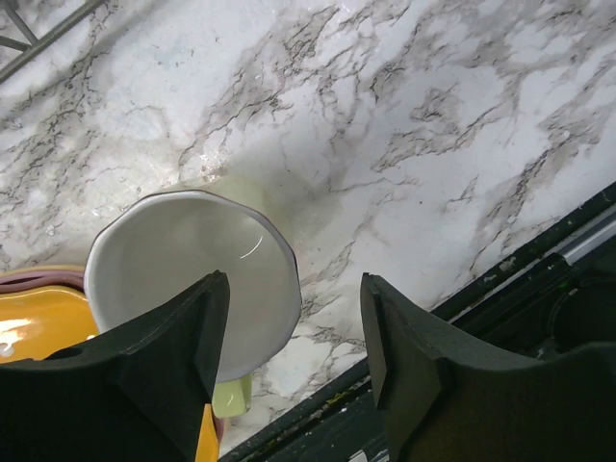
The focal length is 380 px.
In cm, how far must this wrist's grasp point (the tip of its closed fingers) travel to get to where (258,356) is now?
3.7

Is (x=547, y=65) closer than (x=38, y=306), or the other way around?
(x=38, y=306)

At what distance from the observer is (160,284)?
17.8 cm

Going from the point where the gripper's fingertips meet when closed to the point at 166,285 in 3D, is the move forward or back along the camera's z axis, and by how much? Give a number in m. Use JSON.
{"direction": "forward", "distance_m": 0.032}

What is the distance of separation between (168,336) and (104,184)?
0.195m

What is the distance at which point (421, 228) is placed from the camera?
26.7cm

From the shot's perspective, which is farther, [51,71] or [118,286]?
[51,71]

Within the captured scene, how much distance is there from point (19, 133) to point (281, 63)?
168 mm

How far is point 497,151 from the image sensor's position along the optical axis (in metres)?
0.256

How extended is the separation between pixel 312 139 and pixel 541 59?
0.157 m

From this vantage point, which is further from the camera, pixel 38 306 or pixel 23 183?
pixel 23 183

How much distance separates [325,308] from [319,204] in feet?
0.256

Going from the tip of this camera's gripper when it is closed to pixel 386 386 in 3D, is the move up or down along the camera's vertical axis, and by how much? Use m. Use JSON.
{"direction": "down", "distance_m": 0.020}

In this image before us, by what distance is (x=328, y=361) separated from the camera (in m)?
0.291

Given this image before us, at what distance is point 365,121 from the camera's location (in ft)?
0.802

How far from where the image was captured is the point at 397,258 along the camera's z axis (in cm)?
27.2

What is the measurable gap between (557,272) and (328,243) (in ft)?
0.582

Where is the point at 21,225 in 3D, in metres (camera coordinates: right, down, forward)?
(-0.191, -0.007, 0.246)

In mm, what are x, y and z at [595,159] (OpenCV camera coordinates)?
(200, -54, 263)

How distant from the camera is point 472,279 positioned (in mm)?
282

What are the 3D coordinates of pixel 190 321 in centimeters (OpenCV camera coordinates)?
(-3.2, 2.3, 10.0)

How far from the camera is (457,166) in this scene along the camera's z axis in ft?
0.842

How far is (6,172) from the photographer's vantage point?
236 millimetres

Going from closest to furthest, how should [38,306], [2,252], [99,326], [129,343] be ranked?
[129,343], [99,326], [38,306], [2,252]

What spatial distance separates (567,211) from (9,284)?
0.367 meters

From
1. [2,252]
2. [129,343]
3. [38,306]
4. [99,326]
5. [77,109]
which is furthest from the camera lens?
[2,252]

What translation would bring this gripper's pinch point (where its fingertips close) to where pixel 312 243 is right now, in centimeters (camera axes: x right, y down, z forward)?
(0.7, -1.3, 11.5)
